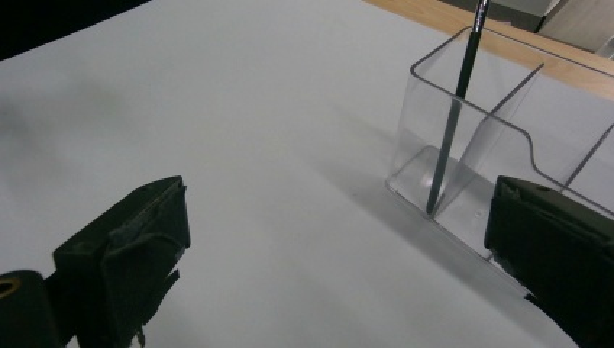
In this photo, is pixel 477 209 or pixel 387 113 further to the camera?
pixel 387 113

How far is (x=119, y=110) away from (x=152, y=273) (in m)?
0.29

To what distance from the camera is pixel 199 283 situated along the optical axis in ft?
0.67

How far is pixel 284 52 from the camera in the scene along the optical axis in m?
0.35

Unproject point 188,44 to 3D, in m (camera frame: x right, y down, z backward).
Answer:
(-0.138, -0.152, -0.368)

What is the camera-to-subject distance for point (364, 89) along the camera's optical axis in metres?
0.30

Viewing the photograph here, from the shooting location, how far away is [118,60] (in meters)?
0.36

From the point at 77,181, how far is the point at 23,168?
0.189ft

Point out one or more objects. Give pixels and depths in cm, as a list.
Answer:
- organizer (422, 138): 17.6 cm

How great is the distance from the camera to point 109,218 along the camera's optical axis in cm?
6.6

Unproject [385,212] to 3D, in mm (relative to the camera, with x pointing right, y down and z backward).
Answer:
(57, 28, -225)

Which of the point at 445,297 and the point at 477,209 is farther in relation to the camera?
the point at 477,209

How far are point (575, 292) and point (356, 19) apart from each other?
14.85 inches

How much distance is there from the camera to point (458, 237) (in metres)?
0.21

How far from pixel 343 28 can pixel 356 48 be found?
0.144ft

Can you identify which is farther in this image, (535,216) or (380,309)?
(380,309)

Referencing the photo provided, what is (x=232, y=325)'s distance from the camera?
18.8cm

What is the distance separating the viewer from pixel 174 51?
0.36 metres
